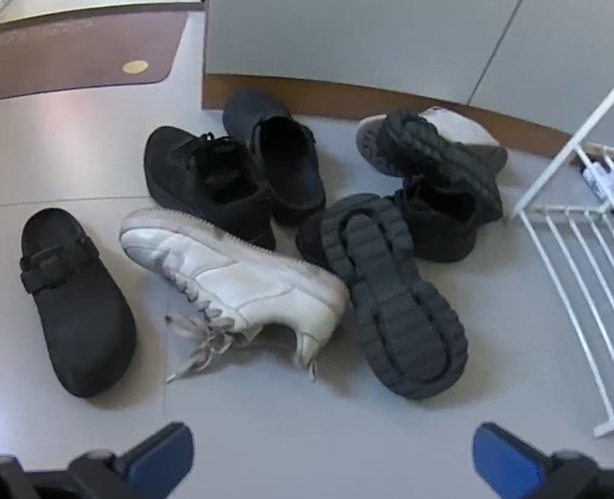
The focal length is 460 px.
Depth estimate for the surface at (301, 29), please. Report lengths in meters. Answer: Roughly 0.673 m.
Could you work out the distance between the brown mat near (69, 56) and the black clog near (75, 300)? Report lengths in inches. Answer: Around 28.0 in.
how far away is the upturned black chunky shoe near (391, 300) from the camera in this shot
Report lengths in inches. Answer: I'd say 19.9 in.
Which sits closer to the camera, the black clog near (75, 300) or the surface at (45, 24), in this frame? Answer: The black clog near (75, 300), I think.
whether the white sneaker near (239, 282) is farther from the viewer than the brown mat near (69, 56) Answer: No.
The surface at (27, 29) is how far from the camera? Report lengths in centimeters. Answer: Around 95.0 cm.
